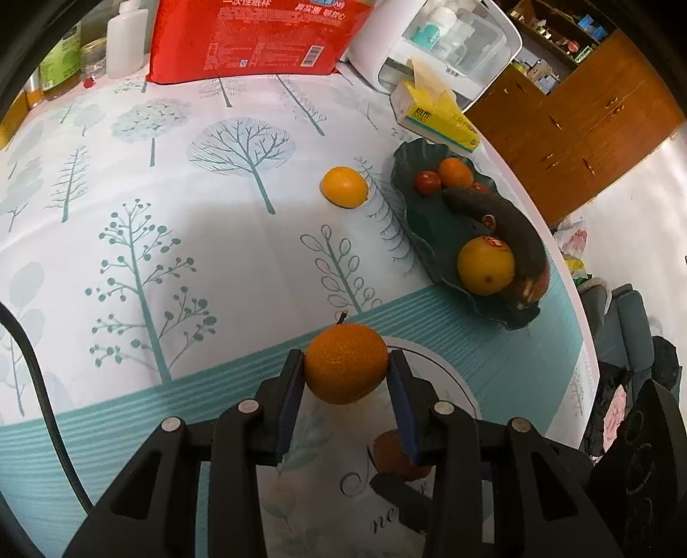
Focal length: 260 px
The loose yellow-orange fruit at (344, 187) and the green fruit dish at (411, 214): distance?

Approx. 6.1 centimeters.

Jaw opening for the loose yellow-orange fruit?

Approx. 3.8 centimeters.

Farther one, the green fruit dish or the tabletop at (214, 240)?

The green fruit dish.

